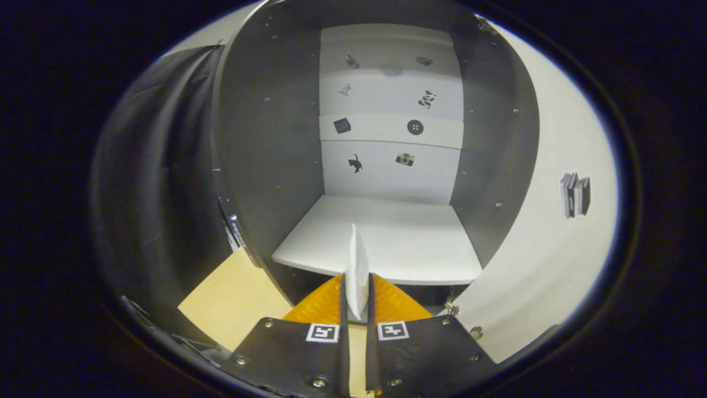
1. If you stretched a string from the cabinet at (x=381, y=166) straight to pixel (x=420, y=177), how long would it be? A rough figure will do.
Around 10 centimeters
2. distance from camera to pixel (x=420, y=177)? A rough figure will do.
Around 42 centimeters
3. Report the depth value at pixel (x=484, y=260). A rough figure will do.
Around 22 centimeters
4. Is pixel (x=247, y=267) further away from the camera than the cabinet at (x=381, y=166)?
Yes
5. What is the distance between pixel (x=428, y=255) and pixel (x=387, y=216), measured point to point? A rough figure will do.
Around 14 centimeters
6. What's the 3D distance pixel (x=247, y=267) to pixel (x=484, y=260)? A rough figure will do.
Around 76 centimeters
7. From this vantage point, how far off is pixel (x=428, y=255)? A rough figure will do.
Around 27 centimeters
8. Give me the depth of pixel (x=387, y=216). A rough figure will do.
Around 38 centimeters
